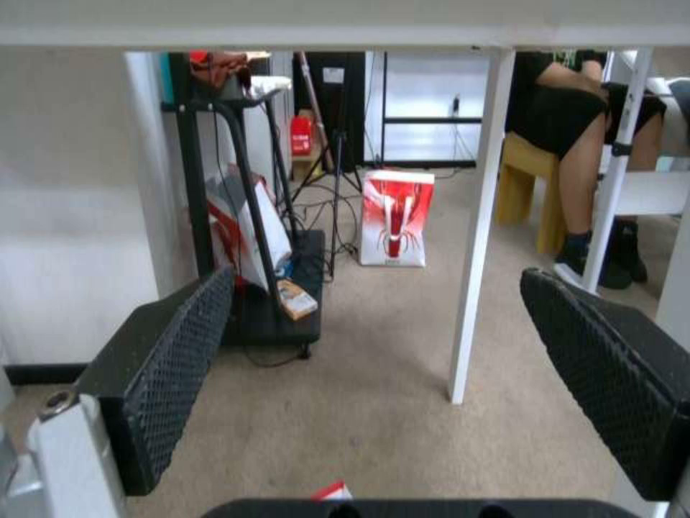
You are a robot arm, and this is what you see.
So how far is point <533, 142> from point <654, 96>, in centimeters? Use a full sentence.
The distance of point <533, 142> from point <654, 96> is about 43.4 centimeters.

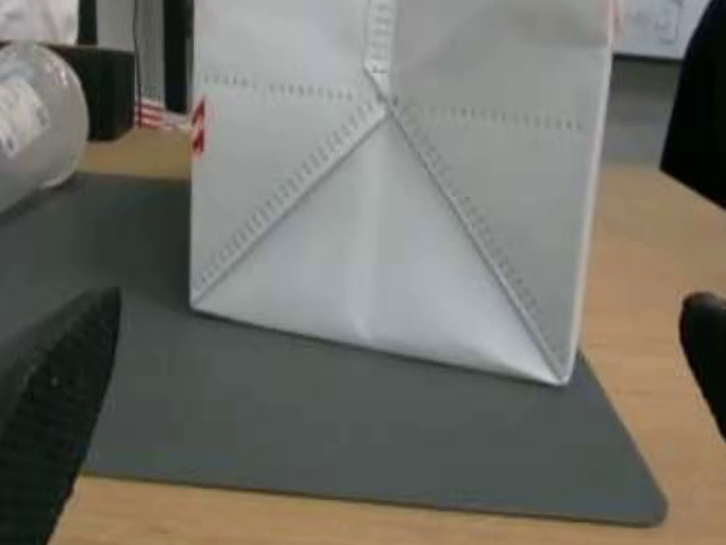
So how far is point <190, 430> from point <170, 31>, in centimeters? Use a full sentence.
The distance of point <190, 430> from point <170, 31> is about 125.9 centimeters.

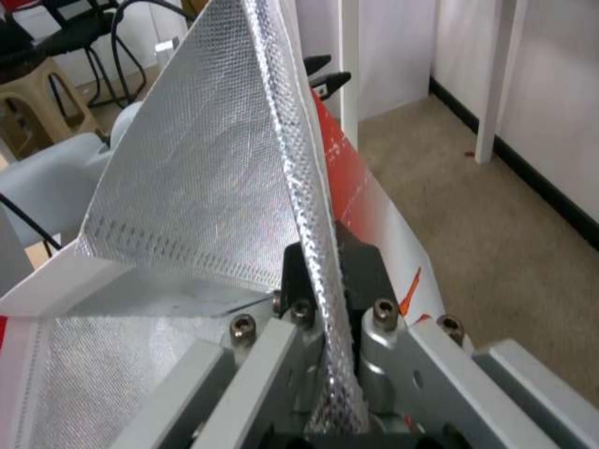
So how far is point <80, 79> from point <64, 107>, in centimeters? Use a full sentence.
The distance of point <80, 79> from point <64, 107> is about 95.6 centimeters.

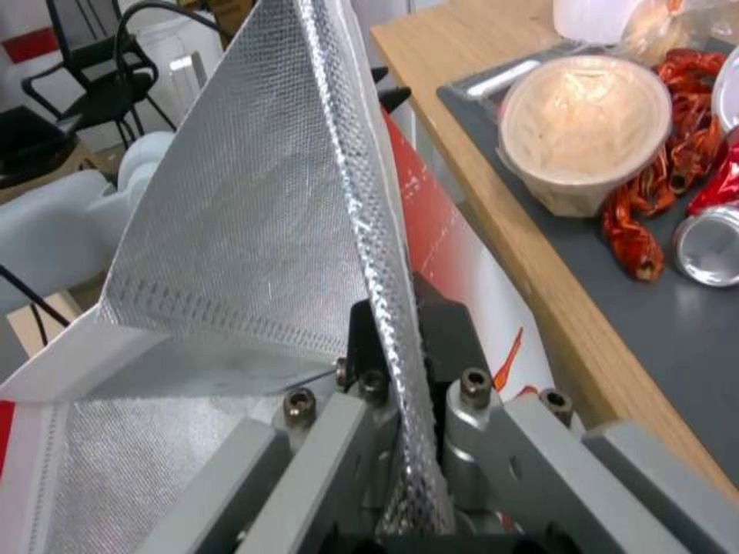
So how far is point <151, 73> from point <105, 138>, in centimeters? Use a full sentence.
The distance of point <151, 73> from point <105, 138> is about 74.2 centimeters.

